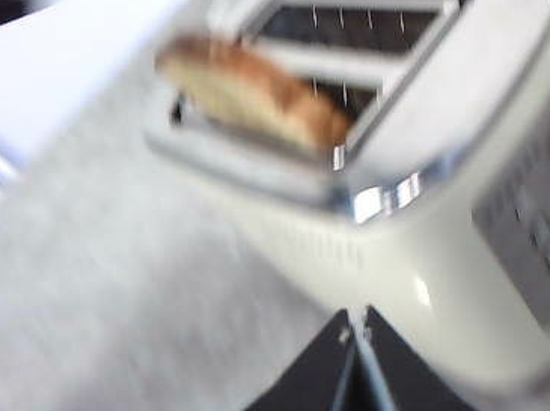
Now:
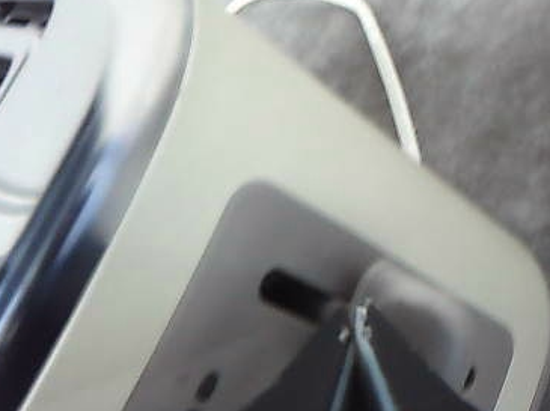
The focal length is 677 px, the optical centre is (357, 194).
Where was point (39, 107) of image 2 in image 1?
[488, 29]
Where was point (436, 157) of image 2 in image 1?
hidden
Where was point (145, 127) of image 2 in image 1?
[546, 38]
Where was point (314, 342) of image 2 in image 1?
on the gripper
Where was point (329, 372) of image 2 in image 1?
on the gripper
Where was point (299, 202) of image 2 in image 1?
out of view
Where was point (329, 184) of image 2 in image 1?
out of view
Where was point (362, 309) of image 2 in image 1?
on the gripper
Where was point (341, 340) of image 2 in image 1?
on the gripper
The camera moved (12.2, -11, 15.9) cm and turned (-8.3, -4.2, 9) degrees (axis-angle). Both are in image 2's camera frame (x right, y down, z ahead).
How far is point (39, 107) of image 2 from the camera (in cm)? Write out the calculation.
Match in image 1: (488, 29)
Lens distortion: small
Corrected for the turn = (488, 29) rotated by (8.3, 4.2, -9) degrees = (511, -107)
Shift in x = 511 - 39 = 472 px
Pixels from centre = 511 - 357 = 154 px
Depth = (focal length * move right - pixels from centre * move ahead) / shift = (677 * 12.2 - 154 * 15.9) / 472 = (8259.4 - 2448.6) / 472 = 5810.8 / 472 = 12.3 cm
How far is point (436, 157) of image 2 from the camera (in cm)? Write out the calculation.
Match in image 1: hidden, so can't triangulate
Depth by eye: about 31.2 cm
